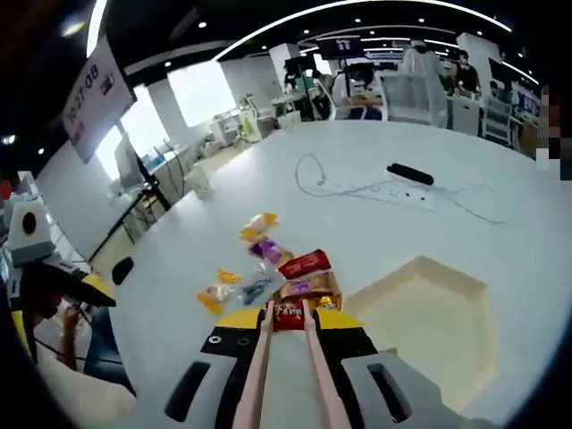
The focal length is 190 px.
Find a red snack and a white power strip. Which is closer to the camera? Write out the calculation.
Red snack: pixel (315, 261), depth ≈ 26.7 cm
White power strip: pixel (399, 194), depth ≈ 33.5 cm
Comparison: 26.7 < 33.5
Closer: red snack
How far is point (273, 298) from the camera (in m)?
0.242
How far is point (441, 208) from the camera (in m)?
0.275
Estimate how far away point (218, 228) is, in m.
0.415
